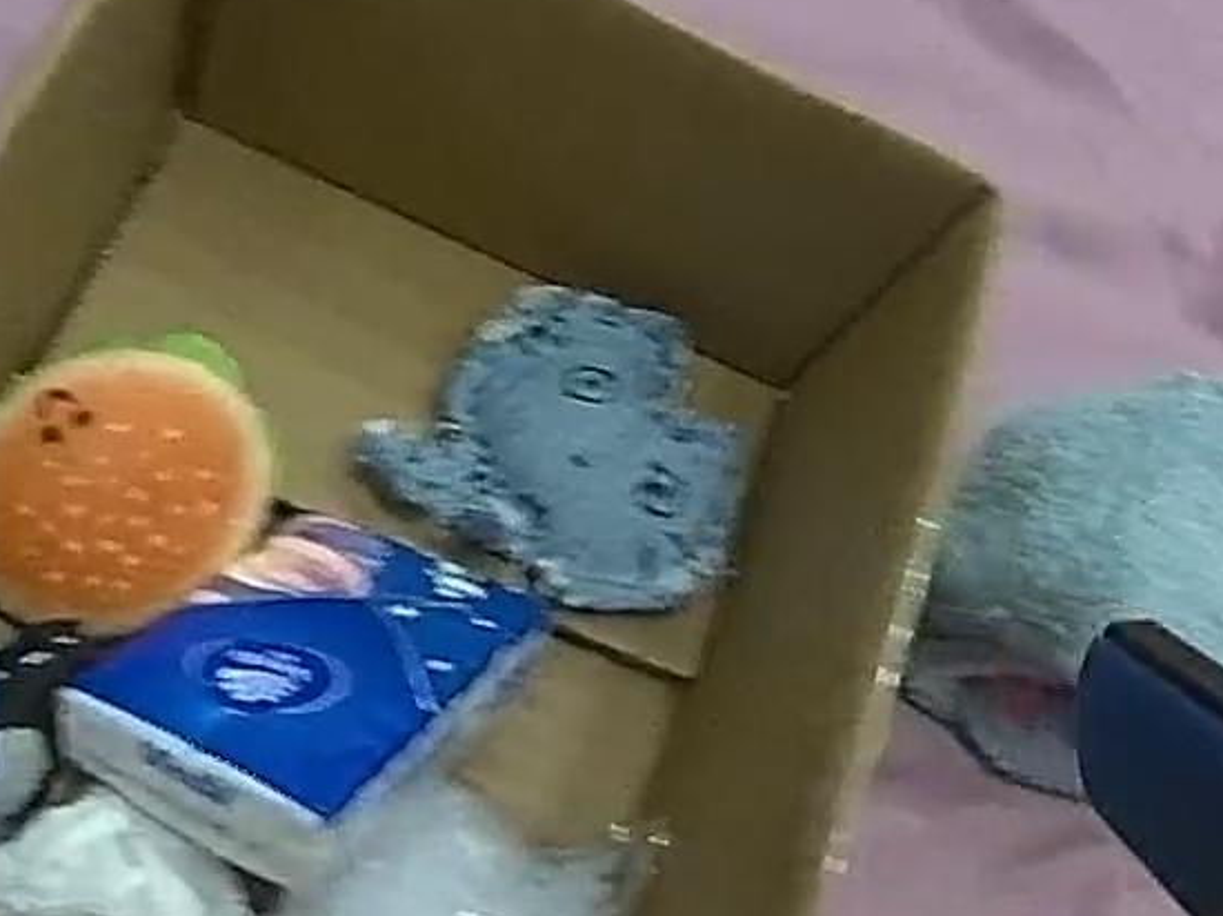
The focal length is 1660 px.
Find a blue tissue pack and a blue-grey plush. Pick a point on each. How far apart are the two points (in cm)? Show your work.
Blue tissue pack: at (330, 659), depth ~ 25.4 cm
Blue-grey plush: at (563, 459), depth ~ 30.4 cm
Offset in the image plane ~ 4.5 cm
Depth offset = 30.4 - 25.4 = 5.0 cm
Total distance = sqrt(offset in the image plane**2 + depth offset**2) = sqrt(4.5**2 + 5.0**2) = 6.7 cm
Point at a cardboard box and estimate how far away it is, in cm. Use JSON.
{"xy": [316, 116], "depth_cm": 32.3}
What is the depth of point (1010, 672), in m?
0.308
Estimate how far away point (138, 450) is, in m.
0.270
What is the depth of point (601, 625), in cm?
30.6
